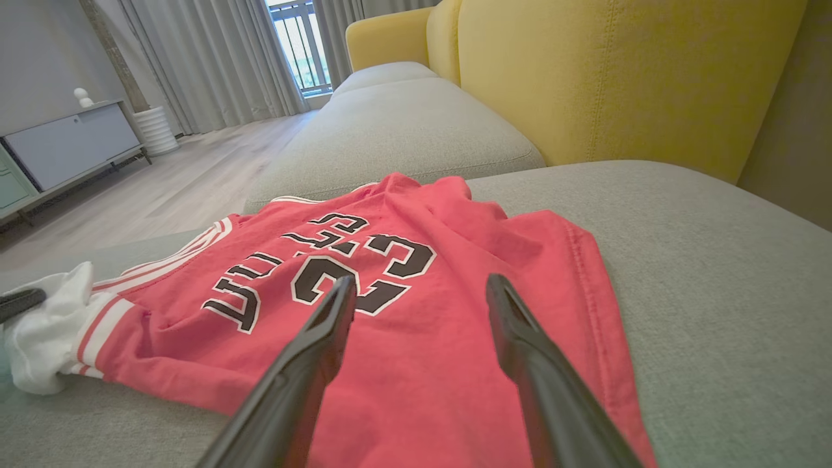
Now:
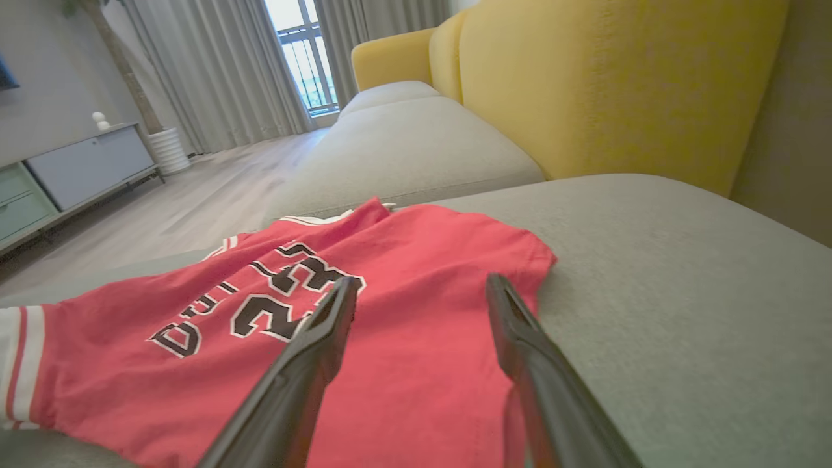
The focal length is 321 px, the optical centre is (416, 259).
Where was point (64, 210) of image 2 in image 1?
[44, 191]
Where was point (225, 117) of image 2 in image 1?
[214, 97]
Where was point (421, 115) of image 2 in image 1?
[417, 96]
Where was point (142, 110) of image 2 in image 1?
[127, 87]
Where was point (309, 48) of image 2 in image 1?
[301, 26]
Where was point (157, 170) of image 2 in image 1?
[143, 150]
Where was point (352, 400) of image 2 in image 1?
[328, 414]
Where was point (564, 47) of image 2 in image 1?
[571, 22]
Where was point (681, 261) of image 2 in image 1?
[701, 257]
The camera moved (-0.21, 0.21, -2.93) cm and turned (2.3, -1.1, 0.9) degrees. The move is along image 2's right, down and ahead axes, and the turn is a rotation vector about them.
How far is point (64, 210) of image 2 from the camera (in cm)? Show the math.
In image 1: (44, 191)
Lens distortion: too large to triangulate
Estimated depth: about 176.0 cm
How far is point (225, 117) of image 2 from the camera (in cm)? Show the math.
In image 1: (214, 97)
Lens distortion: small
Without the rotation = (214, 97) rotated by (-2.3, 1.1, -0.9) degrees = (224, 118)
Shift in x = 224 - 225 = -1 px, too small to triangulate
Estimated depth: about 334.6 cm
